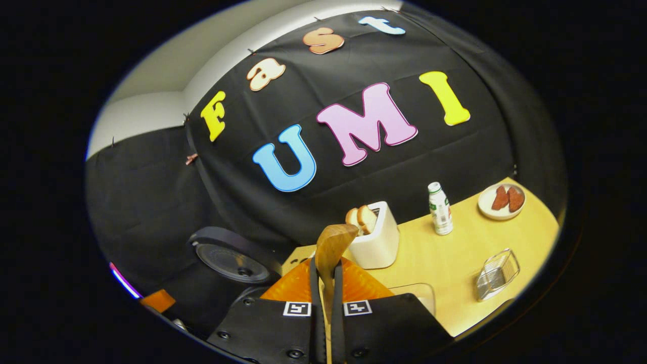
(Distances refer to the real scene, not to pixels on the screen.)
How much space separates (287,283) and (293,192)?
0.720 metres

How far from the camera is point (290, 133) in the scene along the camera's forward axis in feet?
2.255

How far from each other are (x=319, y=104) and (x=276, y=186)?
0.491 metres

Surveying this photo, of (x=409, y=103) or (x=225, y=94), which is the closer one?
(x=409, y=103)

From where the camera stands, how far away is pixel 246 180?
2.709ft

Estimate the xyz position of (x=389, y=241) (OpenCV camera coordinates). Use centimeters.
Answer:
(19.7, 19.2, 43.8)

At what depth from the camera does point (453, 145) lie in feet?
1.703

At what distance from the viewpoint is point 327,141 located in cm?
66.5

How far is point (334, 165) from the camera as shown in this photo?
0.693 meters

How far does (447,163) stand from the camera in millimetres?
554

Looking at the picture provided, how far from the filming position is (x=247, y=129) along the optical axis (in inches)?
28.63

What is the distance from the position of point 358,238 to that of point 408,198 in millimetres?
370

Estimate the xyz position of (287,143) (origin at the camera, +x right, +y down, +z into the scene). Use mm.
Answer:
(-170, -217, 709)

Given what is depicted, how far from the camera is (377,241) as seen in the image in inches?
16.02

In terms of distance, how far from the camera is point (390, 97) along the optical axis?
530 mm

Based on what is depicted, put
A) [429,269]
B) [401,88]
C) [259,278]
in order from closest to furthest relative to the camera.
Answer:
[429,269]
[259,278]
[401,88]

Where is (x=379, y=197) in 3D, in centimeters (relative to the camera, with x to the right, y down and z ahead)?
(24.4, 6.1, 69.0)

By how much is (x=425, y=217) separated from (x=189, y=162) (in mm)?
1377

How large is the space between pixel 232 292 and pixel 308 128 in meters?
1.460

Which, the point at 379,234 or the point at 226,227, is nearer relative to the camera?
the point at 379,234

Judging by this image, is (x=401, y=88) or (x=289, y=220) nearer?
(x=401, y=88)

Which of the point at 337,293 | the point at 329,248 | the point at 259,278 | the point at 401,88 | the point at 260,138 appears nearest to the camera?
the point at 337,293

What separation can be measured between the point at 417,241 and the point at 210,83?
1.535 metres
